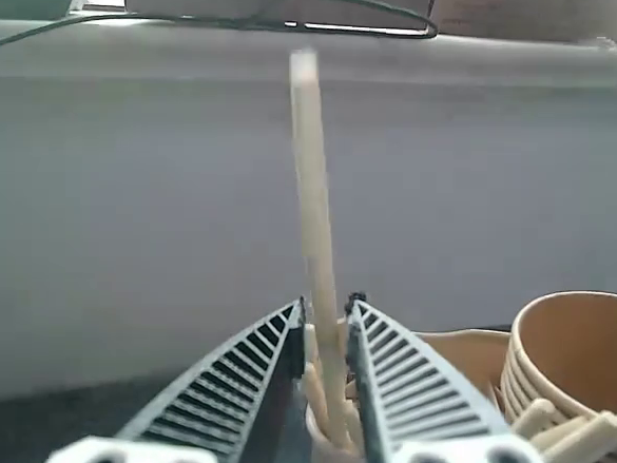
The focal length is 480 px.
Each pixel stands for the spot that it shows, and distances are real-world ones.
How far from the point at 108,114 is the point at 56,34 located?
0.186ft

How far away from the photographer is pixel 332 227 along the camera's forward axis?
396 millimetres

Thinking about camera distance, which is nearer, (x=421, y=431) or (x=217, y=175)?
(x=421, y=431)

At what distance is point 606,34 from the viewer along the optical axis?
406mm

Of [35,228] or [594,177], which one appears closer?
[35,228]

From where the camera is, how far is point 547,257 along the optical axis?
47.2 centimetres

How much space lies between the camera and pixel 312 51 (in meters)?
0.309

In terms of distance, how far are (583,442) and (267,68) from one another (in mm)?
262

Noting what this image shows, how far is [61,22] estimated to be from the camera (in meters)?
0.262

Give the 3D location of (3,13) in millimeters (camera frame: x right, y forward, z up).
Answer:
(-157, 249, 112)

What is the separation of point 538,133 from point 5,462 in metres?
0.482

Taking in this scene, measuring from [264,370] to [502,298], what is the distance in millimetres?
427

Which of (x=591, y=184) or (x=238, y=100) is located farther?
(x=591, y=184)

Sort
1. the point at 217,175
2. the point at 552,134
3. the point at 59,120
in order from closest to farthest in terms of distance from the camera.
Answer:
the point at 59,120 → the point at 217,175 → the point at 552,134

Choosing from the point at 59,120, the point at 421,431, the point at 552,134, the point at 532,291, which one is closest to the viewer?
the point at 421,431

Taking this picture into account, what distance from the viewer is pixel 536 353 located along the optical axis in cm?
19.5

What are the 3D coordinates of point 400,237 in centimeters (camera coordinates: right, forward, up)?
(8.1, 41.6, -0.6)

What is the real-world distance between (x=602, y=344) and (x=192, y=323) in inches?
11.76

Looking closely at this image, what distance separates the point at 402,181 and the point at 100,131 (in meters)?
0.229

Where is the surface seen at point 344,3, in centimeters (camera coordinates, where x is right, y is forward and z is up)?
(2.1, 28.2, 13.3)

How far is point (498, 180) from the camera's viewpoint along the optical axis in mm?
419

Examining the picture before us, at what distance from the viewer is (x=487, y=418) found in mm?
84

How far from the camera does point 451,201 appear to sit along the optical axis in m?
0.415
